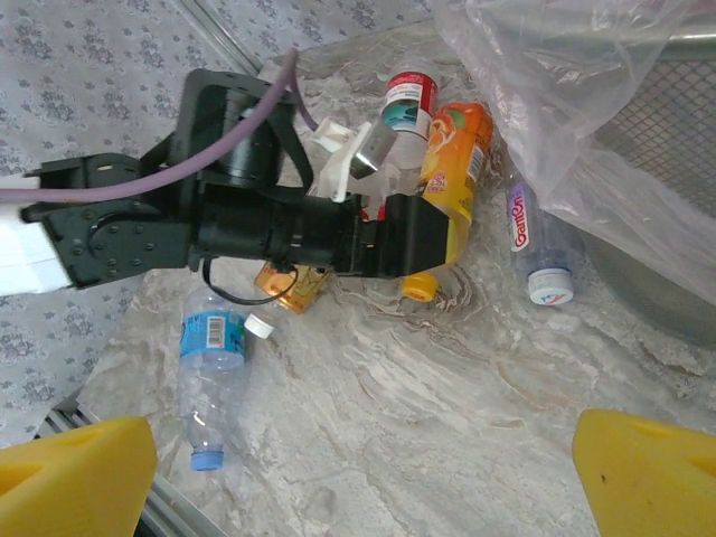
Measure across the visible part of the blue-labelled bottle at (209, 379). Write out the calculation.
True span ≈ 7.1 cm
Endpoints: (177, 376), (242, 384)
Span in the image = √((242 - 177)² + (384 - 376)²) = 65 px
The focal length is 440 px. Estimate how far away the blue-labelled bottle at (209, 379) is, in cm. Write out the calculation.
Distance = focal length · true span / span in the image = 440 · 7.1 / 65 = 48.1 cm
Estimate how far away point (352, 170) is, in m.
0.352
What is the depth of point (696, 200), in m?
0.121
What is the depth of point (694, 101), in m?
0.100
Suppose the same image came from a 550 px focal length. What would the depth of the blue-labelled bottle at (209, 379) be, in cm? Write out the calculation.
Distance = focal length · true span / span in the image = 550 · 7.1 / 65 = 60.1 cm
